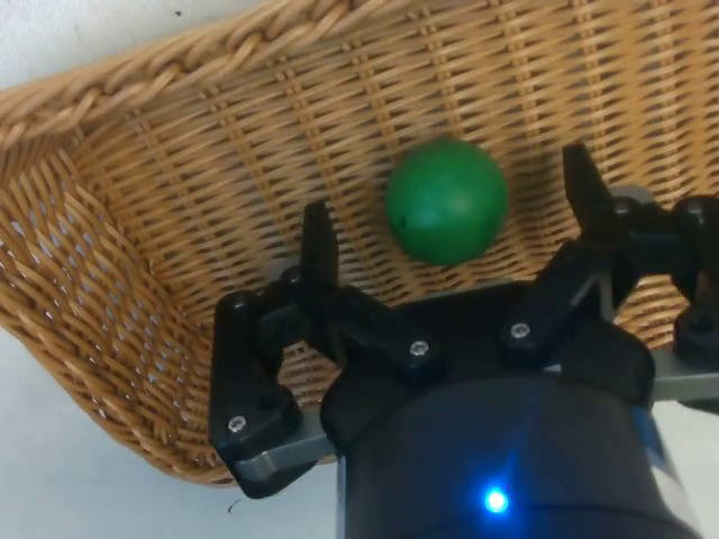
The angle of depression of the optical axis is 52 degrees.
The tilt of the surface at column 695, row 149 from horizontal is 4 degrees.
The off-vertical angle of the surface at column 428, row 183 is 37 degrees.
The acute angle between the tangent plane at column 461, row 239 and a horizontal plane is 6 degrees.
